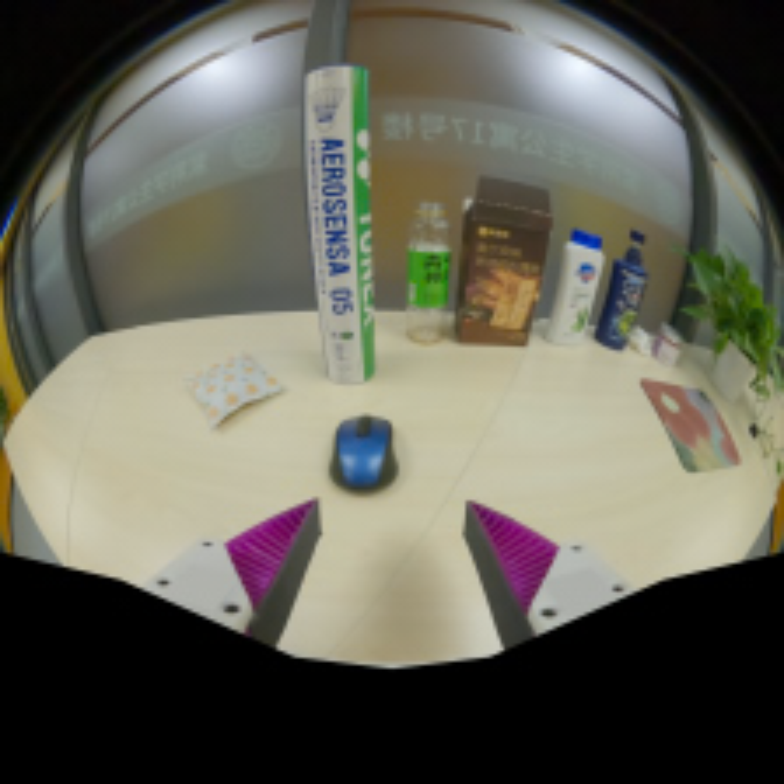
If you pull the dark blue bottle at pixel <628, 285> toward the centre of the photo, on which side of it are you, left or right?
Left
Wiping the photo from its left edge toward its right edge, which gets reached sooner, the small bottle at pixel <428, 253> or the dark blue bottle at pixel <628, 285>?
The small bottle
